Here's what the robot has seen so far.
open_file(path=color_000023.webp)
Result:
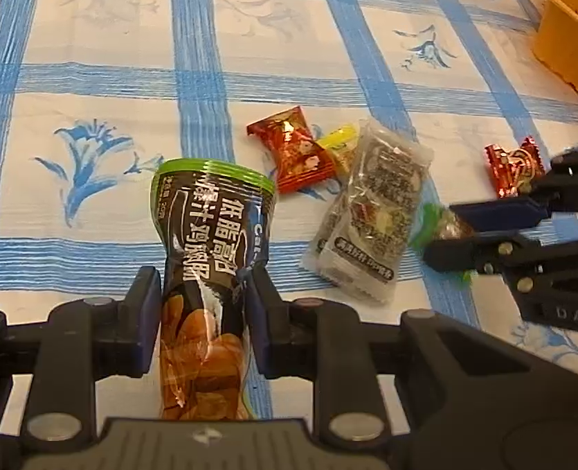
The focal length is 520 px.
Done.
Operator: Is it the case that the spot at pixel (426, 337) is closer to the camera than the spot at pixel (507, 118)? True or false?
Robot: True.
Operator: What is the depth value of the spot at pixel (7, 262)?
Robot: About 20 centimetres.
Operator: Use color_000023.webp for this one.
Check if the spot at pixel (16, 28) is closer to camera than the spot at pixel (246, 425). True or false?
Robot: False.
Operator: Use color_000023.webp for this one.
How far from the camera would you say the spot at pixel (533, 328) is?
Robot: About 27 centimetres.
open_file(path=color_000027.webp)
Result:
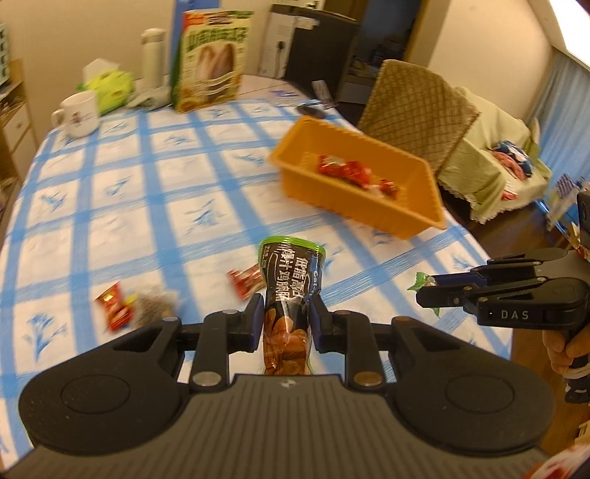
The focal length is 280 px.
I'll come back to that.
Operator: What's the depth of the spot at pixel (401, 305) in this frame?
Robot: About 32 centimetres.
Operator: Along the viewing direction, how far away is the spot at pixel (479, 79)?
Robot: About 173 centimetres.
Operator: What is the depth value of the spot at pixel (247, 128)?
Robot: About 55 centimetres.
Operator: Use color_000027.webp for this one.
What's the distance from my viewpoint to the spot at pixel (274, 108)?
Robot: About 66 centimetres.
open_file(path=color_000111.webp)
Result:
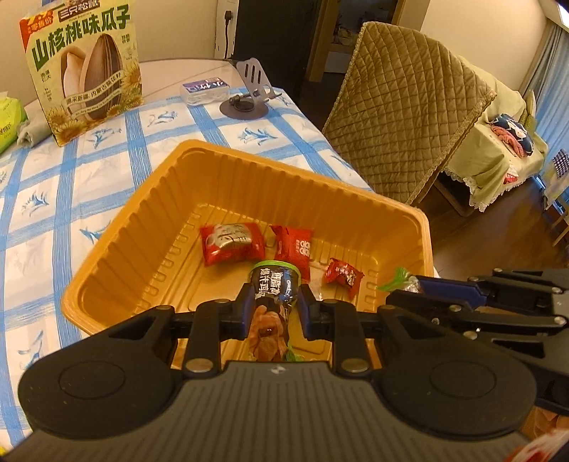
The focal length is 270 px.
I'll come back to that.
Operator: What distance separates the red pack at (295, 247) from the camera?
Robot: About 25 centimetres.
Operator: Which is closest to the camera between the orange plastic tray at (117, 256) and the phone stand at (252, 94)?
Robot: The orange plastic tray.
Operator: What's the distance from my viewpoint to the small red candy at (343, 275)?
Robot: About 24 centimetres.
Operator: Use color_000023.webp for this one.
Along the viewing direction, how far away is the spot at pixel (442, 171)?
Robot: About 30 centimetres.
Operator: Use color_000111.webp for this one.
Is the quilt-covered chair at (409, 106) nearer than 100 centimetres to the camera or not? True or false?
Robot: True.
